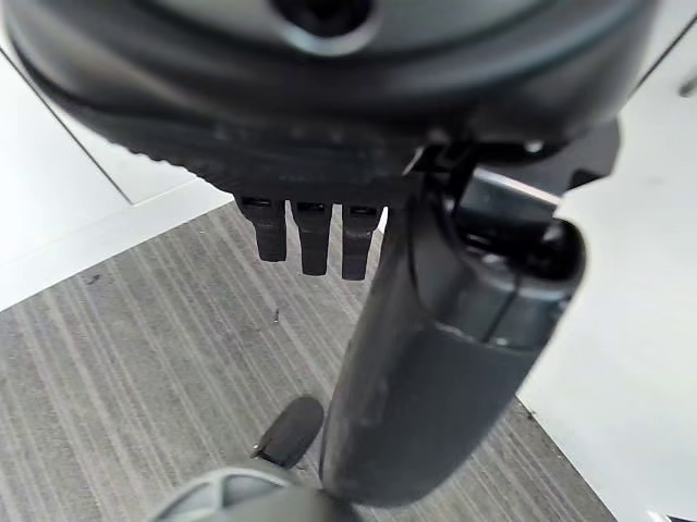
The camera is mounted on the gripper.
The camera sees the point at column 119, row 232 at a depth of 0.62 metres.
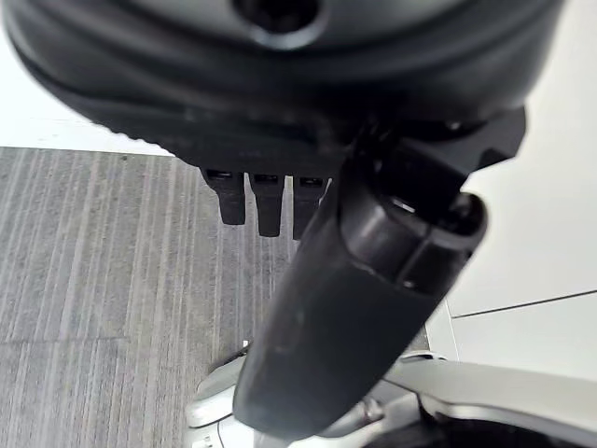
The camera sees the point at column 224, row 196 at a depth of 0.12 metres.
